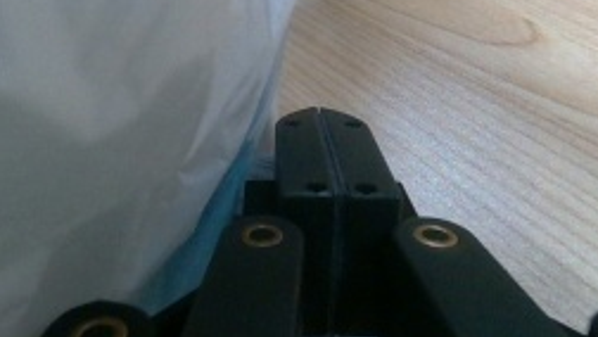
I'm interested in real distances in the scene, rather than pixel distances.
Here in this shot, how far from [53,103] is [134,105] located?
1.3 cm

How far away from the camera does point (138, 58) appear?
0.089m

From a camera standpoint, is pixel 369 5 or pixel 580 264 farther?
pixel 369 5

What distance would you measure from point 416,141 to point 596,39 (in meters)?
0.055

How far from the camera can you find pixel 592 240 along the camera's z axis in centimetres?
11.3

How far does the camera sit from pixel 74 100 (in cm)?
8.4

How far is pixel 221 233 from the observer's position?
0.240 feet

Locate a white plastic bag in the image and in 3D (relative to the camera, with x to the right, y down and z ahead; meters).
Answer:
(3,86), at (-0.047, -0.013, 0.078)

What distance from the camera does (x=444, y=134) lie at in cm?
13.0

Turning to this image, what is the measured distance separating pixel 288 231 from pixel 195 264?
0.099ft

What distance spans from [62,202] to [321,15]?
101 mm

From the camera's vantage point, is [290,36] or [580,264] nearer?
[580,264]

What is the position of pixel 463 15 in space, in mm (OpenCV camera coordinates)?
(47, -44, 147)

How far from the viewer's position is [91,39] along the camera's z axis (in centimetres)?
8.6

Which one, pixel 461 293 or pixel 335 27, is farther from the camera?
pixel 335 27

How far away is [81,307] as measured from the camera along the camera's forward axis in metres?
0.062

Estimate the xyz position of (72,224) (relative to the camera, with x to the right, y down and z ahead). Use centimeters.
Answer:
(-3.8, 0.9, 8.5)

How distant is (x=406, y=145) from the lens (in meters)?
0.130
